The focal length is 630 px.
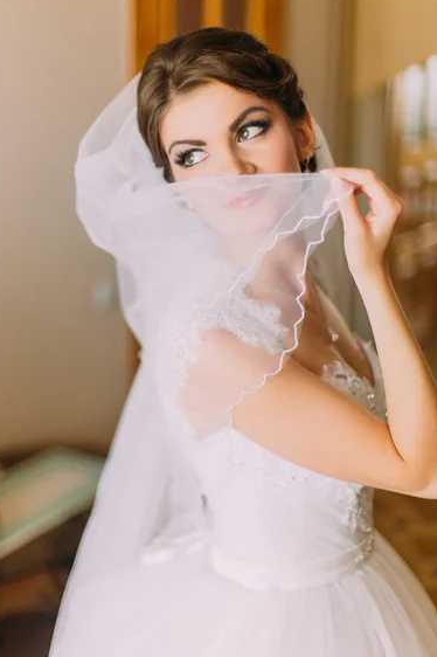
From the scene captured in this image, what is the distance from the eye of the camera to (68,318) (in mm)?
1951

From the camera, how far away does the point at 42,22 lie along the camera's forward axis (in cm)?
172

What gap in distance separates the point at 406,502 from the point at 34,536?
5.76 feet

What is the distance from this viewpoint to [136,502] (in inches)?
40.2

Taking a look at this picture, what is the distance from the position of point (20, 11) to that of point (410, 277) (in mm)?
3047

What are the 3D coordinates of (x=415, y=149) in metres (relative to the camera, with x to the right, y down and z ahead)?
(1.23, -1.12, 3.96)

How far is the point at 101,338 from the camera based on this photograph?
2023mm

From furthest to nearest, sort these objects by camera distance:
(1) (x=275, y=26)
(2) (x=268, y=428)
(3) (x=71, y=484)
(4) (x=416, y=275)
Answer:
(4) (x=416, y=275)
(1) (x=275, y=26)
(3) (x=71, y=484)
(2) (x=268, y=428)

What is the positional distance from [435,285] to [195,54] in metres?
3.76

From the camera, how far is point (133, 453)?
1011mm

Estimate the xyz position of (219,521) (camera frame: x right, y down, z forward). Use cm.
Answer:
(0, 28, 93)

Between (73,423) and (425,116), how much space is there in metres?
3.13

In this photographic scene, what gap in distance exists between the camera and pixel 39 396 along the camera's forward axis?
1.93 m

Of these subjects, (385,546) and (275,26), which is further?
(275,26)

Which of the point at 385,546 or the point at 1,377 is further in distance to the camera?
the point at 1,377

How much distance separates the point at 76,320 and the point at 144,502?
3.43ft

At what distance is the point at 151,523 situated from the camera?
1034 millimetres

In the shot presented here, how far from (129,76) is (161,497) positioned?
1.30 metres

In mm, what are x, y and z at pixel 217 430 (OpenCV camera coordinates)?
(-1, 134, 829)

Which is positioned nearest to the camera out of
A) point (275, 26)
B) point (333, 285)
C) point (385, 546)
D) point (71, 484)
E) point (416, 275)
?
point (385, 546)

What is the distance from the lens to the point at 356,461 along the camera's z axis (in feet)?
2.41

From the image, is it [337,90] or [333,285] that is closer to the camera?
[333,285]

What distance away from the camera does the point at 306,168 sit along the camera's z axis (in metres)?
1.05
